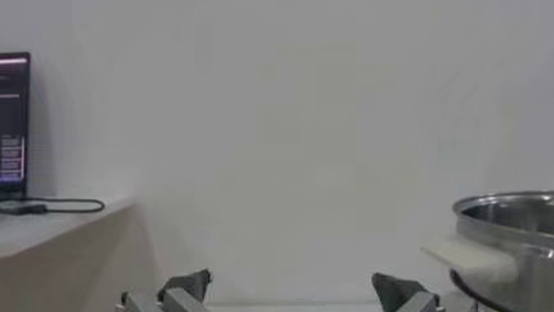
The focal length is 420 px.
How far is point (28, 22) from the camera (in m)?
0.732
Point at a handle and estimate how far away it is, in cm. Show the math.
Position in the image: (468, 256)
Endpoints: (428, 244), (516, 275)
Span in the image = √((516 - 428)² + (275 - 244)²) = 93 px
Physical span ≈ 8.1 cm
Depth = focal length × physical span / span in the image = 420 × 8.1 / 93 = 36.6 cm
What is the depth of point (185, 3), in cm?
70.6
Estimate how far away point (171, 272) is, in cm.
75.3
